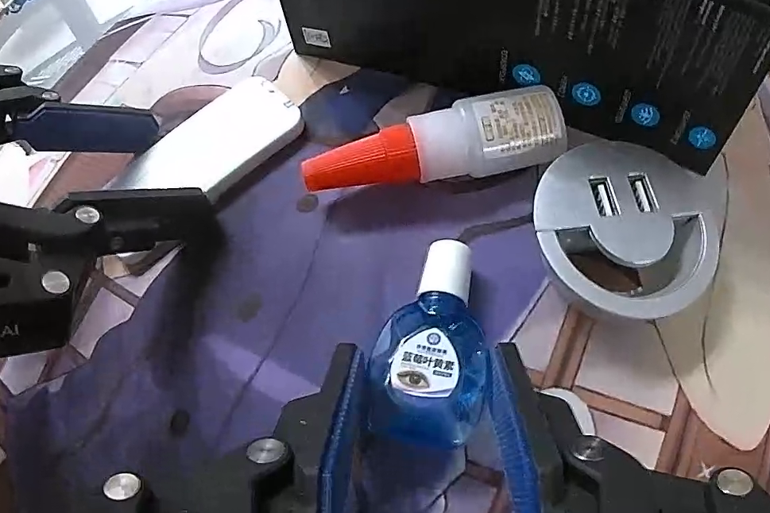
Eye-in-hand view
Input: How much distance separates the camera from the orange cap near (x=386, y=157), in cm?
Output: Close to 14.5 cm.
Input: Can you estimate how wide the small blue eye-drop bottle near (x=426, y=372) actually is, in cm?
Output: I'd estimate 2.7 cm.
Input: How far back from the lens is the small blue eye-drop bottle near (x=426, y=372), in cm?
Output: About 11.3 cm.
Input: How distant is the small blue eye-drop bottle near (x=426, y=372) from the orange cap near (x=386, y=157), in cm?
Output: It's about 6.6 cm.
